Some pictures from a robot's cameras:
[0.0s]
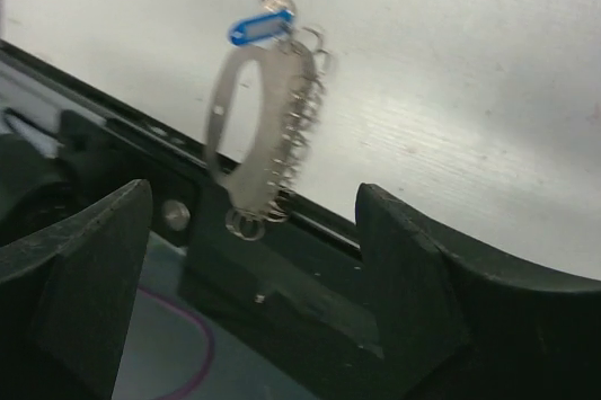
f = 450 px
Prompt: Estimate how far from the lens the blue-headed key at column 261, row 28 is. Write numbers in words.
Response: thirty-three centimetres

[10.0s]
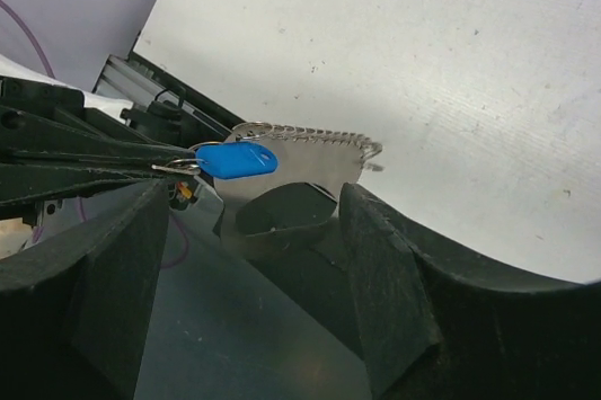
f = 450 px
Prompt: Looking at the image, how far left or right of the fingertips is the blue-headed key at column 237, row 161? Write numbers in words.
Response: one centimetre to the left

